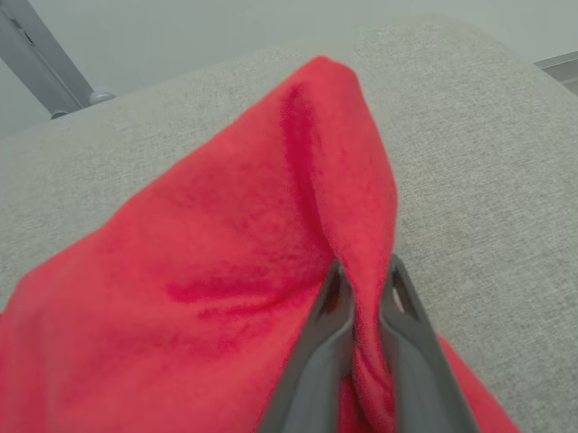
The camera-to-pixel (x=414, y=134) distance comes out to 22 centimetres.
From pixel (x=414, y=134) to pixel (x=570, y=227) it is 10 centimetres.
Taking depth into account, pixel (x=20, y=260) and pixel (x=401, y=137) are 22 centimetres apart.
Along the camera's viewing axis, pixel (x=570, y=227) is 16 centimetres out.
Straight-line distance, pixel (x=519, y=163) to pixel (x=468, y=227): 6 centimetres.
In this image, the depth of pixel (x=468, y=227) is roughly 18 centimetres.
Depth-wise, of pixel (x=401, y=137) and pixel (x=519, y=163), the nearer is pixel (x=519, y=163).
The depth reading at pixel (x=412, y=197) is 19 centimetres.
